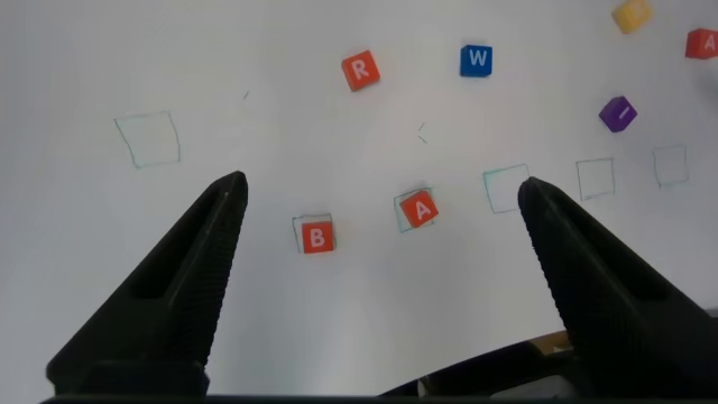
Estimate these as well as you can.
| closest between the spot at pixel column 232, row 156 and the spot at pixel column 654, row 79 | spot at pixel column 232, row 156 |
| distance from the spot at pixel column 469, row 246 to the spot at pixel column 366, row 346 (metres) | 0.16 |
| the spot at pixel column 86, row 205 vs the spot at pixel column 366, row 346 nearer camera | spot at pixel column 86, row 205 |
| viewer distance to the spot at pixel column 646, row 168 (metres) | 0.45 |
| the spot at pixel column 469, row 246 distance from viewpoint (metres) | 0.41 |
